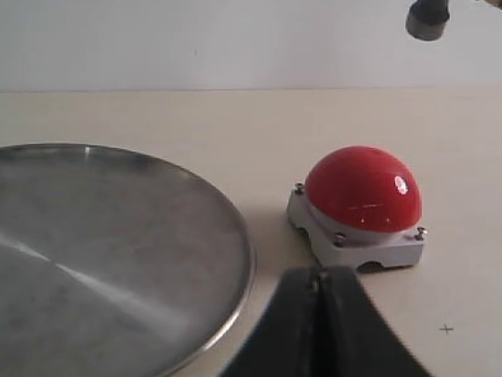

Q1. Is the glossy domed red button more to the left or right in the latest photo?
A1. right

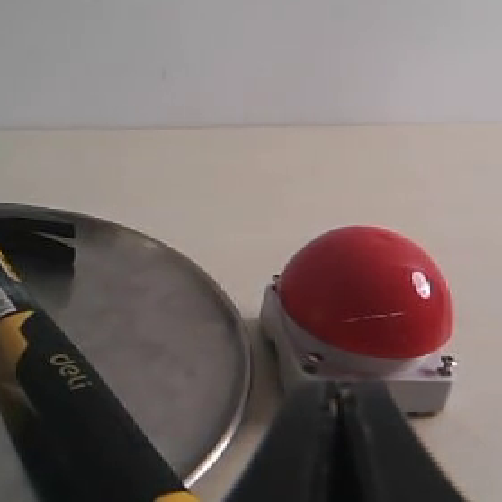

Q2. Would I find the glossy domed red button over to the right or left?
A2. right

